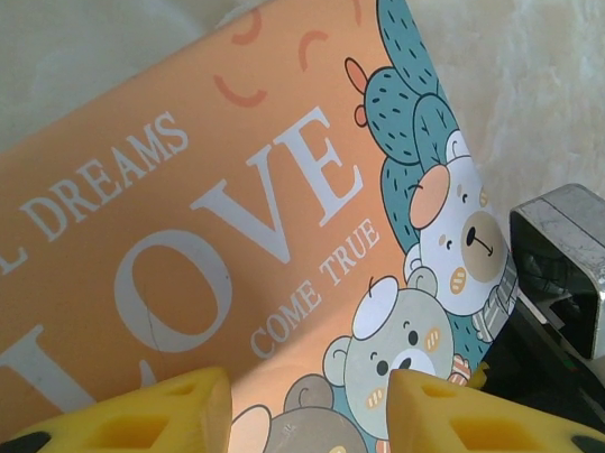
Query: distance between the point at [84, 363] and the polished silver block at [581, 259]? A rough figure will do.
Result: Approx. 5 in
Query: Tell me the distance between the point at [385, 353] and the point at [445, 214]. A rough figure will do.
Result: Approx. 2 in
Query: Tell me how far into the scene the polished silver block at [581, 259] sits, measured from the camera. A rough figure will do.
Result: Approx. 5 in
Query: Estimate the camera's range to the point at [445, 214]. A rough figure will do.
Result: Approx. 5 in
Query: Please tell me the depth of the point at [256, 326] as seen from the camera. A rough figure will do.
Result: Approx. 4 in
Query: Of the point at [598, 389] and the point at [385, 353], which sits deeper in the scene?
Result: The point at [598, 389]
Query: Camera-to-point at [459, 158] range? A rough figure will do.
Result: Approx. 5 in
Query: is the point at [379, 88] behind the point at [84, 363] depth-wise
(Y/N)
Result: Y
